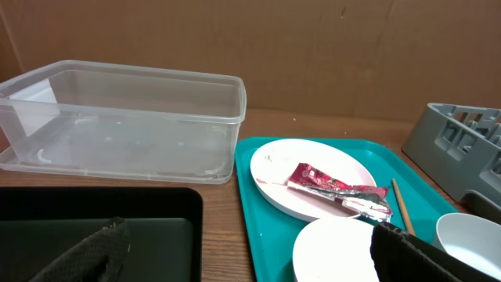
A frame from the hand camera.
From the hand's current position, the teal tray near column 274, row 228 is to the right.
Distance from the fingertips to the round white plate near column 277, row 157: 32.6cm.
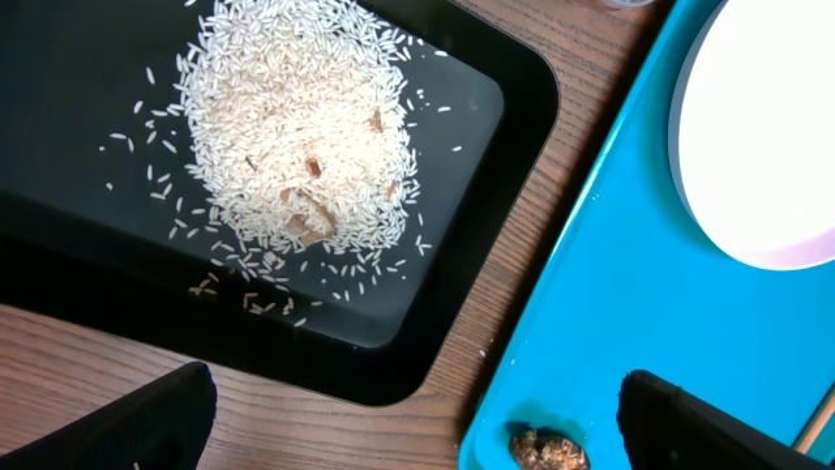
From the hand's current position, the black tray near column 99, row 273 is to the left.
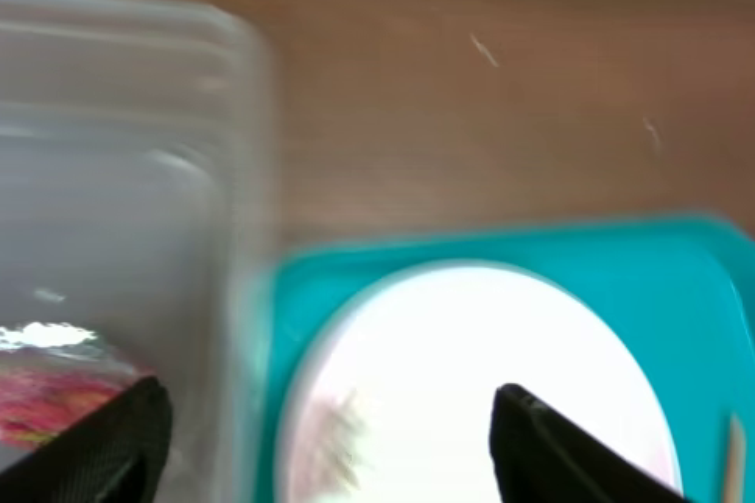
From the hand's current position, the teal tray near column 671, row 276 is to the right.
